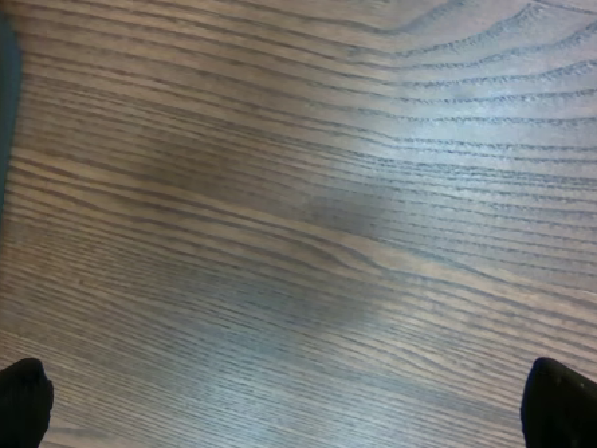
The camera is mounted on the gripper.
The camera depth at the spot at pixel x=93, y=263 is 238mm.
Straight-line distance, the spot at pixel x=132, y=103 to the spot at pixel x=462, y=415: 242mm.
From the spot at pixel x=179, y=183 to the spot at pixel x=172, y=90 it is 47mm.
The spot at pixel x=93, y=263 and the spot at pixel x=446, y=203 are 192mm apart.
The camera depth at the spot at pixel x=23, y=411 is 82mm.
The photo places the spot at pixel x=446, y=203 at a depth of 221mm.
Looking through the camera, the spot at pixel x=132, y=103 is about 221mm away.
